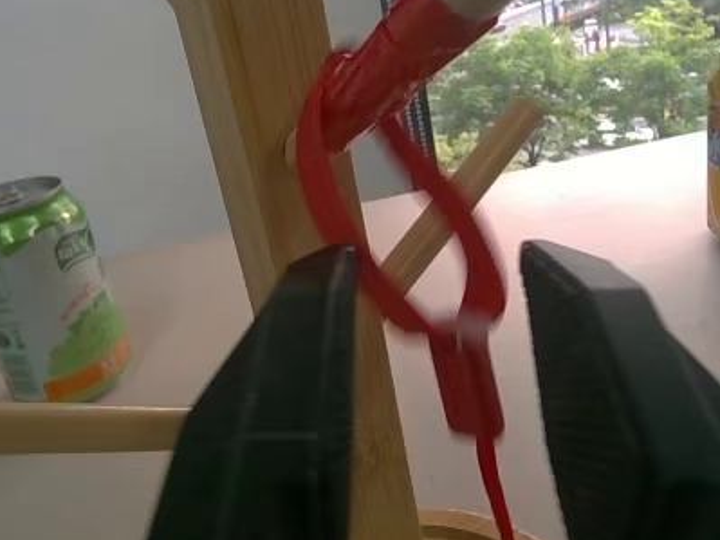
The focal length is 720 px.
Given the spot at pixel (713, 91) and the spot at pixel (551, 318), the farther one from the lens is the spot at pixel (713, 91).
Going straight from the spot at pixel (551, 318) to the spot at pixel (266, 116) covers 6.1 cm.
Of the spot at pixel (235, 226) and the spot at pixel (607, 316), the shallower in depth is the spot at pixel (607, 316).
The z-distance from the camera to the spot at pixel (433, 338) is 10.6 cm.
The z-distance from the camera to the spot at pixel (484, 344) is 10.5 cm.
